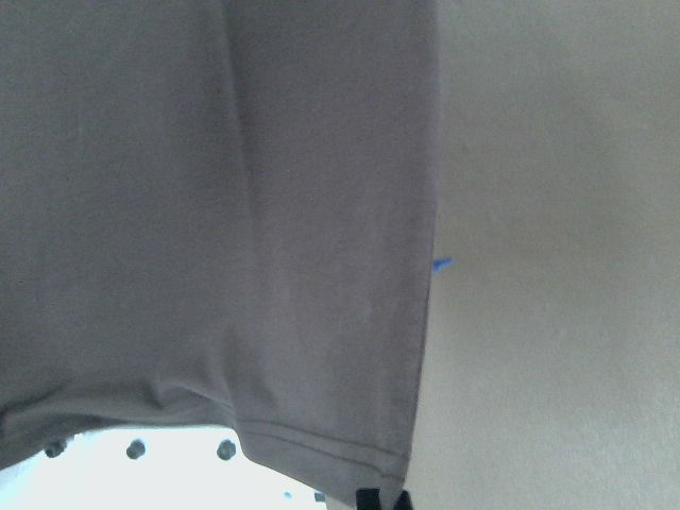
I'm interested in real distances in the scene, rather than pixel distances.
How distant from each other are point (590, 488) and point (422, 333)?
0.134m

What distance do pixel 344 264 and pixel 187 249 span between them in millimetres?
90

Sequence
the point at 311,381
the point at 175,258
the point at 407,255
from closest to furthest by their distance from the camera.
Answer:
the point at 311,381 → the point at 407,255 → the point at 175,258

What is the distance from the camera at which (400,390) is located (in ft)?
0.628

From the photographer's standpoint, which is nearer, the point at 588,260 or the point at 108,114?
the point at 588,260

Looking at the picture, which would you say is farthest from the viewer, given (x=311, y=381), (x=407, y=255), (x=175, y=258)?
(x=175, y=258)

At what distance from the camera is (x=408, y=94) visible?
0.241 metres

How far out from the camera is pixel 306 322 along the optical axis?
22.6 cm

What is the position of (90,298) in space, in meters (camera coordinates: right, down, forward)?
(-0.139, 0.025, 0.273)

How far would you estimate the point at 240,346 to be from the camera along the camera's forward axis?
239mm

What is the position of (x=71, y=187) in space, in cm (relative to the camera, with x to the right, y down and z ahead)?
(-15.3, -3.7, 27.8)

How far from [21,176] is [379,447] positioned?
249 mm

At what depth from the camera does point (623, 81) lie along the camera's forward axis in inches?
8.63

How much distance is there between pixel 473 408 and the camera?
0.856 feet

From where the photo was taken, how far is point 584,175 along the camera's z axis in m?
0.229

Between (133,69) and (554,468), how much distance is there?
31.2 centimetres

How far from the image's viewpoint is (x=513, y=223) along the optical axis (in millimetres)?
240

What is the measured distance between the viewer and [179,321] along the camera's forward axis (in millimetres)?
258

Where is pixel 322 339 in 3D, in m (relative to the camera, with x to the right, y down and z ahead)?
(-0.008, 0.038, 0.217)

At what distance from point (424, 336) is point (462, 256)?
0.185 feet

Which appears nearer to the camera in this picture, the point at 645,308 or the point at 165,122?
the point at 645,308

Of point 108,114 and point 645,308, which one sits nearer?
point 645,308

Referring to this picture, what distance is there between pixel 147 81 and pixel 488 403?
0.254 meters
